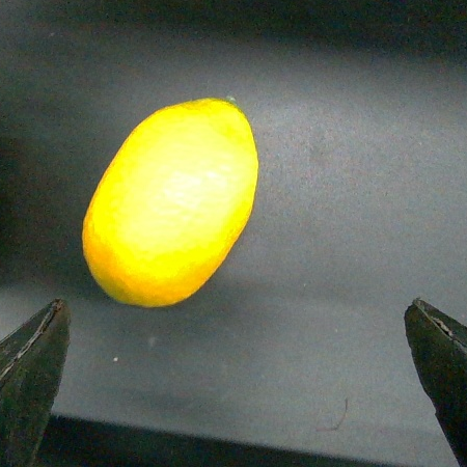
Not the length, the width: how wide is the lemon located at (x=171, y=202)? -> 2.0 inches wide.
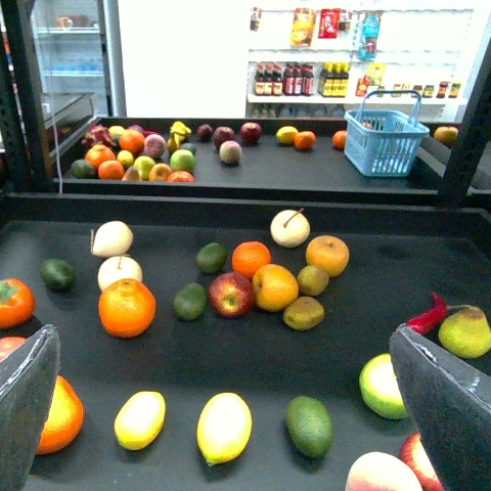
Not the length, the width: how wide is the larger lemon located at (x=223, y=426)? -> 2.7 inches wide.
